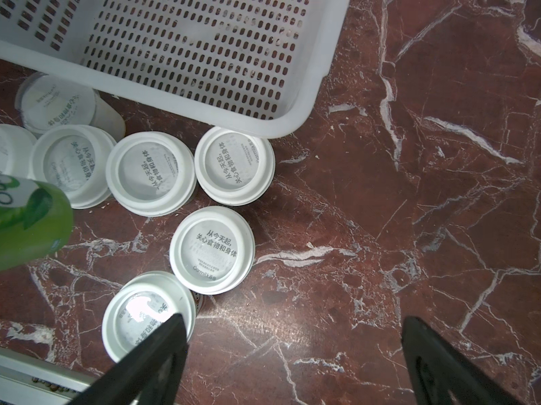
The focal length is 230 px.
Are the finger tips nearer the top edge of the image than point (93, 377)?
Yes
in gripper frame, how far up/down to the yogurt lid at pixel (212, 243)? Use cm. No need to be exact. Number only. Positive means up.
-4
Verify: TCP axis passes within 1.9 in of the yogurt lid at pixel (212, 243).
No
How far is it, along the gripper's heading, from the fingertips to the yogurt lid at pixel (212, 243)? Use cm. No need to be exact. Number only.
10
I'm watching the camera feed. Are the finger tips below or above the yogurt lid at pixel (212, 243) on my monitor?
Below
